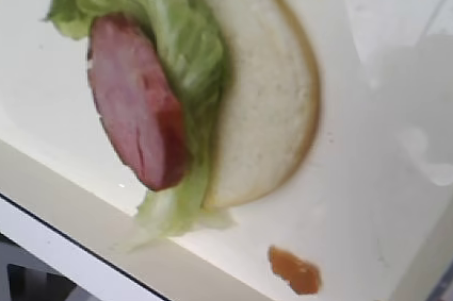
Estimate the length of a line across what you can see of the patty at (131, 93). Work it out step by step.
Real span ≈ 6.0 cm
Opposite edges: (96, 19), (174, 184)
Apparent span = sqrt((174 - 96)^2 + (184 - 19)^2) = 183 px
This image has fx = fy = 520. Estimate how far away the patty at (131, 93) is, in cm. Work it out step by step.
Distance = focal length * real span / apparent span = 520 * 6.0 / 183 = 17.0 cm
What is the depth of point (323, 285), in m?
0.208
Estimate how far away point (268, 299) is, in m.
0.225
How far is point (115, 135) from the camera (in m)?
0.196
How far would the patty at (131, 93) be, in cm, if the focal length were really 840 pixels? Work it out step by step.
Distance = focal length * real span / apparent span = 840 * 6.0 / 183 = 27.5 cm
